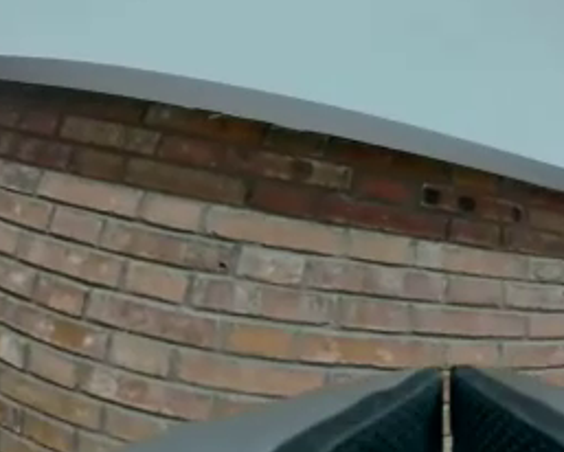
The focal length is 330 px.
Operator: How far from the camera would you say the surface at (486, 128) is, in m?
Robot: approximately 0.444 meters
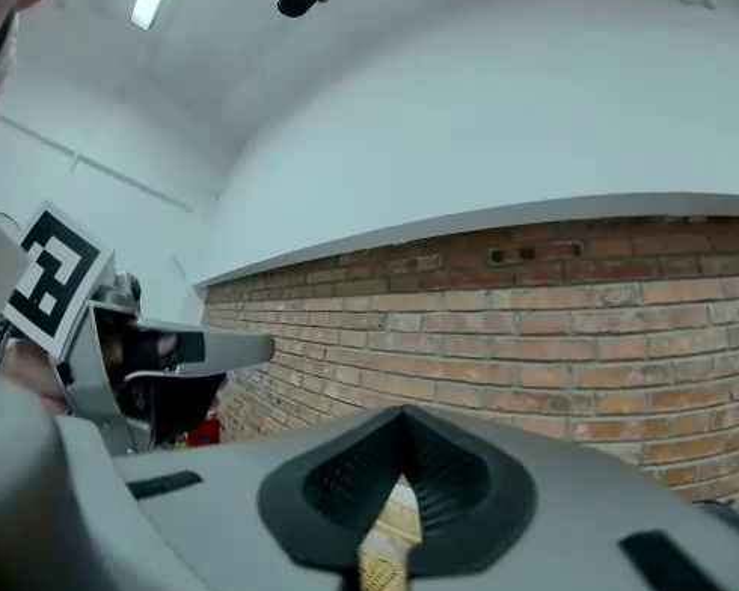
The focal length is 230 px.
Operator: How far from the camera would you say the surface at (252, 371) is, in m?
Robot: approximately 1.045 meters
